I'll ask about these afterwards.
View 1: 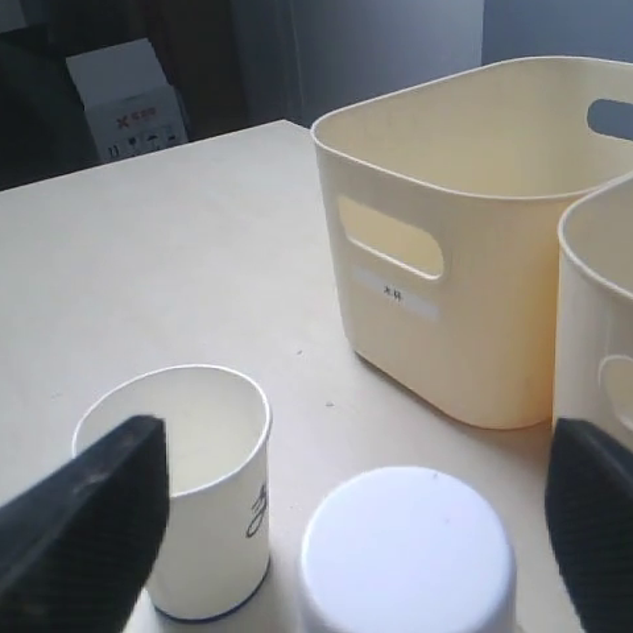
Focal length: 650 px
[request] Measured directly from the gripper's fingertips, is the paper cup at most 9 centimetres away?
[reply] no
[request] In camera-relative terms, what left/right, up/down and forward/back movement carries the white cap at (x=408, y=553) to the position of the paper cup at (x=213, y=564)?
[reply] left 6.6 centimetres, down 5.8 centimetres and forward 13.5 centimetres
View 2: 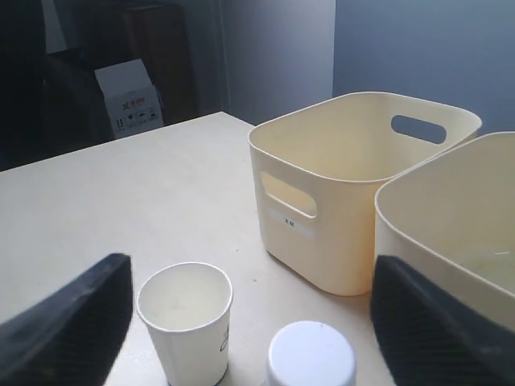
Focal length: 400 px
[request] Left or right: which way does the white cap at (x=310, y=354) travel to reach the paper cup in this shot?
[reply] left
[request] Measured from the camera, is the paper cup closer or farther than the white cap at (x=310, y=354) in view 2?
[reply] farther
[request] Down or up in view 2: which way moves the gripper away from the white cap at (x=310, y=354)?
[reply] up
